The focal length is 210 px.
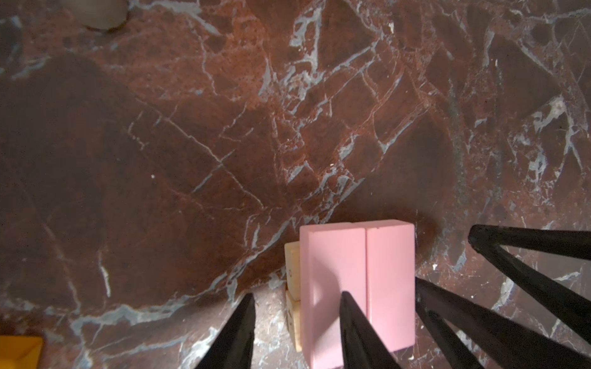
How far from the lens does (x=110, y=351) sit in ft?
0.319

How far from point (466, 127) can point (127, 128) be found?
21.9cm

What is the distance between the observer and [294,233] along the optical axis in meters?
0.122

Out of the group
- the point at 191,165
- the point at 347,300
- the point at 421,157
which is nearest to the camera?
the point at 347,300

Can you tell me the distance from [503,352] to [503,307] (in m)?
0.148

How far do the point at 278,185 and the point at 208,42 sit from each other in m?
0.078

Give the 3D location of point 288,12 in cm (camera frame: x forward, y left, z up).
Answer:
(11.9, 0.4, 9.1)

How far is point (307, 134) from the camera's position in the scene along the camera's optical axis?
12.4cm

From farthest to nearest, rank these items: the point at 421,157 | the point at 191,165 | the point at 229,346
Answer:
the point at 421,157, the point at 191,165, the point at 229,346

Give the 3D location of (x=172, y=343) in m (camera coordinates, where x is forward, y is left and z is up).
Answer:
(0.105, 0.061, -0.074)

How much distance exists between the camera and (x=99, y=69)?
0.095 m

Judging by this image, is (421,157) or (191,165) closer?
(191,165)

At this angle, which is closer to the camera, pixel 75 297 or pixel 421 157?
pixel 75 297

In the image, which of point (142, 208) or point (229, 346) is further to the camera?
point (142, 208)

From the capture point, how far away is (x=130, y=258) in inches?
3.90

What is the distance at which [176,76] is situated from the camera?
104mm

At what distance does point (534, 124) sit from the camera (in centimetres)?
18.4

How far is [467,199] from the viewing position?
0.162 metres

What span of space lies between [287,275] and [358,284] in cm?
3.9

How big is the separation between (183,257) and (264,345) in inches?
2.54

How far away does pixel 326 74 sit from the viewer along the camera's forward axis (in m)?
0.126

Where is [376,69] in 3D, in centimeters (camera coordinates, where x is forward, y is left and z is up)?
(13.6, -5.2, 7.0)

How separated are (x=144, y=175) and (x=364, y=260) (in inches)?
4.41
